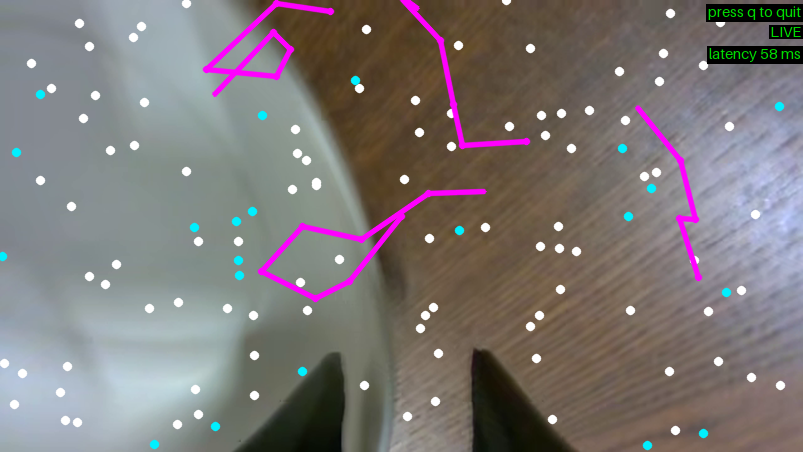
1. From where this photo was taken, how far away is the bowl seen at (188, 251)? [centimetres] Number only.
11.9
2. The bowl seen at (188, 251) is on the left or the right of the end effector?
left
